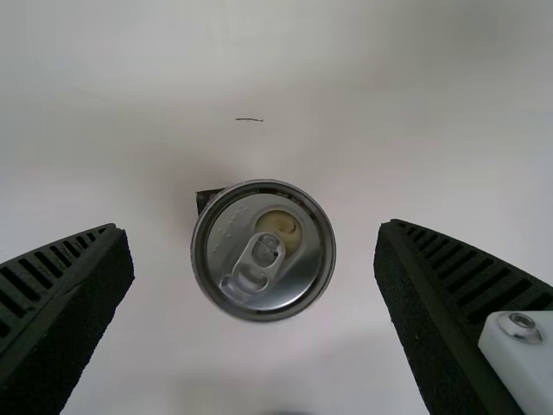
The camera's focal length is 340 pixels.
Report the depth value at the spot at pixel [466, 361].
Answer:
It's 6.5 centimetres away.
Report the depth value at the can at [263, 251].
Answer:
It's 12.6 centimetres away.
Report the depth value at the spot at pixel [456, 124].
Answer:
It's 31.2 centimetres away.
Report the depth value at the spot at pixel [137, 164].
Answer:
It's 26.9 centimetres away.
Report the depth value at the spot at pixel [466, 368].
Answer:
It's 6.3 centimetres away.
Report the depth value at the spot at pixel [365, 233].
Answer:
It's 29.1 centimetres away.
